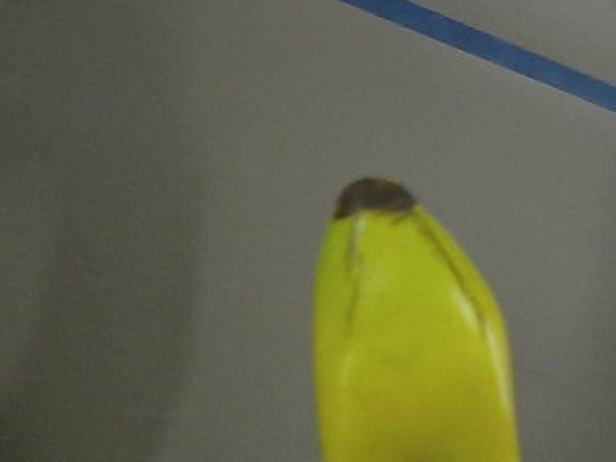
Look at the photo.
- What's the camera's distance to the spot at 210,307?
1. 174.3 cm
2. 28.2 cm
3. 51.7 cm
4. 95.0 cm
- 2. 28.2 cm
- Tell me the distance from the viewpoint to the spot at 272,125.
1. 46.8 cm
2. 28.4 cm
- 2. 28.4 cm
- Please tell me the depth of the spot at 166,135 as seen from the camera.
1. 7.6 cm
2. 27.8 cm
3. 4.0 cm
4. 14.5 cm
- 2. 27.8 cm
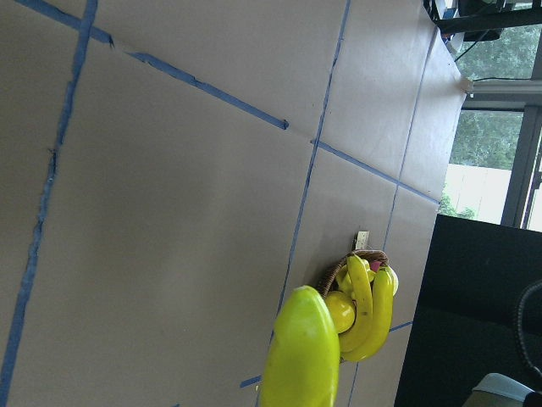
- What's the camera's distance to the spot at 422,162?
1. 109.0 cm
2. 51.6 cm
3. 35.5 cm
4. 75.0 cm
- 1. 109.0 cm
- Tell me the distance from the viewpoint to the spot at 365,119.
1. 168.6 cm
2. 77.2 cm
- 2. 77.2 cm
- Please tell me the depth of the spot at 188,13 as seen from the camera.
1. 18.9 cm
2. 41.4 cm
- 2. 41.4 cm
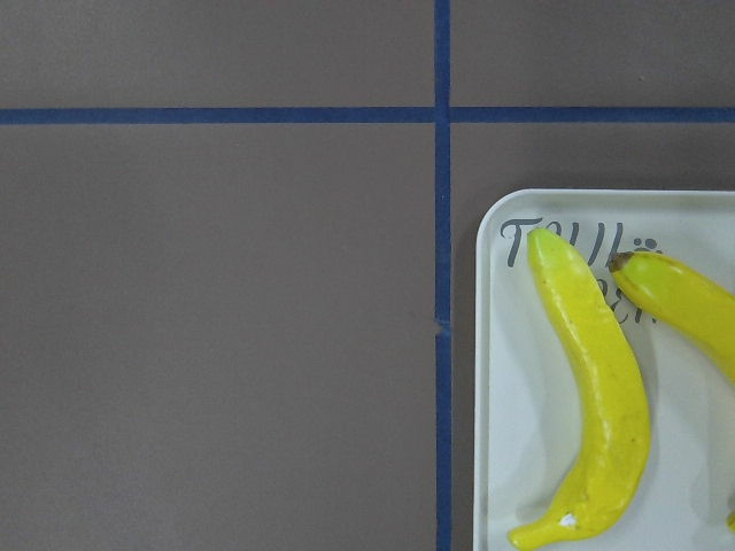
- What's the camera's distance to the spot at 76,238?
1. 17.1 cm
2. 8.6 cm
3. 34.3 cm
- 3. 34.3 cm
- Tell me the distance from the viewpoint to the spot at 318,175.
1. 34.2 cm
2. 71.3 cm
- 1. 34.2 cm
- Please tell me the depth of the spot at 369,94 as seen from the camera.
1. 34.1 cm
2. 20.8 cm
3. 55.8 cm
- 1. 34.1 cm
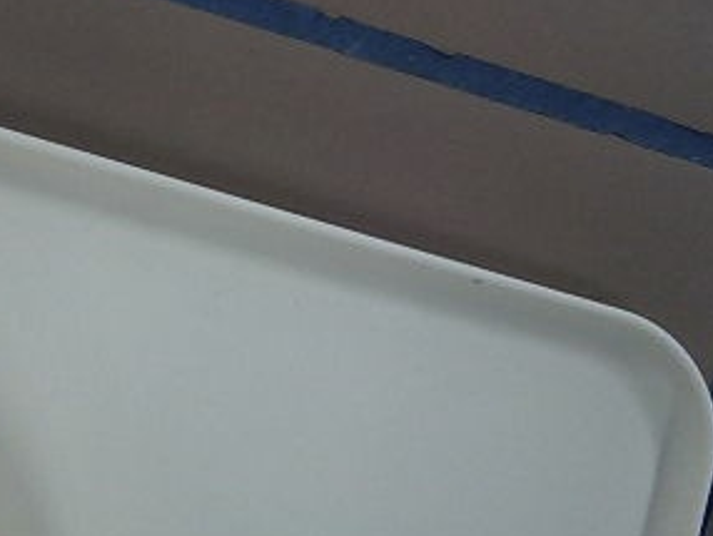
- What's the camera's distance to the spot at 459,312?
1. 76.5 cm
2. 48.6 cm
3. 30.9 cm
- 3. 30.9 cm
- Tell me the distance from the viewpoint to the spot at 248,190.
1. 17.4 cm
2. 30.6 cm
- 2. 30.6 cm
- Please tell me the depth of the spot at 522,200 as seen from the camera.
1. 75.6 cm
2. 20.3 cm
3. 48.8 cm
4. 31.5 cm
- 4. 31.5 cm
